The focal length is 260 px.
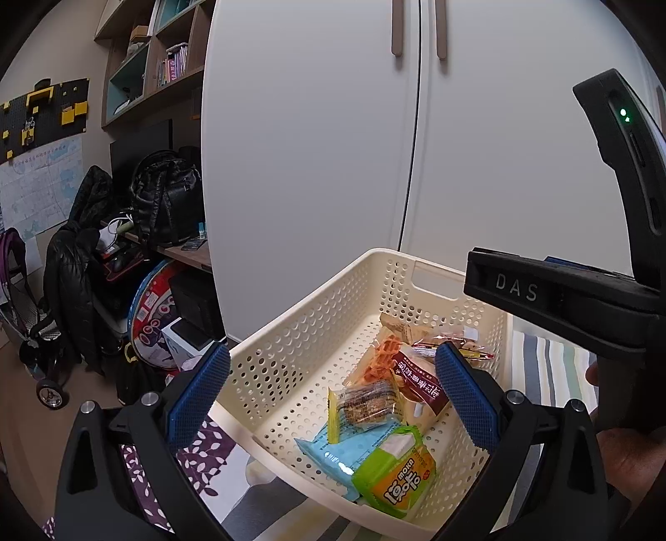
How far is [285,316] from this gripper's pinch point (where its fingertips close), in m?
0.087

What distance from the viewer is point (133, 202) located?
631 mm

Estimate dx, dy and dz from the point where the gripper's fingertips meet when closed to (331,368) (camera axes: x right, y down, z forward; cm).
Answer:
(0.2, 7.6, 15.3)

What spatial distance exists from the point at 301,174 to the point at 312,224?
86 millimetres

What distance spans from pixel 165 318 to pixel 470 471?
97.2cm

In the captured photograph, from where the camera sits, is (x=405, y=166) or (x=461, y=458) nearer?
(x=461, y=458)

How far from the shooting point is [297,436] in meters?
0.205

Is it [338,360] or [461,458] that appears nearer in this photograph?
[461,458]

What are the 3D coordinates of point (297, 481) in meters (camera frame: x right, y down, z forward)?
(-0.016, 0.101, 0.094)

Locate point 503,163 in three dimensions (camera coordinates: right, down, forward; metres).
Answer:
(0.228, -0.145, 0.259)

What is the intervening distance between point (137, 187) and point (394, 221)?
0.801 metres

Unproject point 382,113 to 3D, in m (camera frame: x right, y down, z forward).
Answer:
(0.072, -0.221, 0.302)

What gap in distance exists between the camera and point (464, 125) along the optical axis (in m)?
0.262

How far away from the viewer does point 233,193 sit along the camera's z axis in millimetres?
476

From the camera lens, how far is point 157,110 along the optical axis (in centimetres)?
101.9

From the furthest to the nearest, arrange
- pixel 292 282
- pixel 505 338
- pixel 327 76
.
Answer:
pixel 292 282 → pixel 327 76 → pixel 505 338

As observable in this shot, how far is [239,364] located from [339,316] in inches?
5.33

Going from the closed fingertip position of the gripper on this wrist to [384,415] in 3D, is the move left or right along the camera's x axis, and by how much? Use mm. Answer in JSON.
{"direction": "right", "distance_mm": 43}

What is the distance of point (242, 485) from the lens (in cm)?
40.6

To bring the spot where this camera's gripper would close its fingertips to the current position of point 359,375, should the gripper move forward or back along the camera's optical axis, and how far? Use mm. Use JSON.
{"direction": "forward", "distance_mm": 102}

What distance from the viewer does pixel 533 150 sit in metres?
0.229

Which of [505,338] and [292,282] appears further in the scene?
[292,282]

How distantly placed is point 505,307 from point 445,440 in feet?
0.648

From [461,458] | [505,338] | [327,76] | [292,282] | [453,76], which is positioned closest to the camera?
[461,458]

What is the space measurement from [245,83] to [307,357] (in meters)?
0.465

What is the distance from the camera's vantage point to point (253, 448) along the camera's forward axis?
0.107 metres

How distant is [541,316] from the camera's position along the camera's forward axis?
0.060 metres
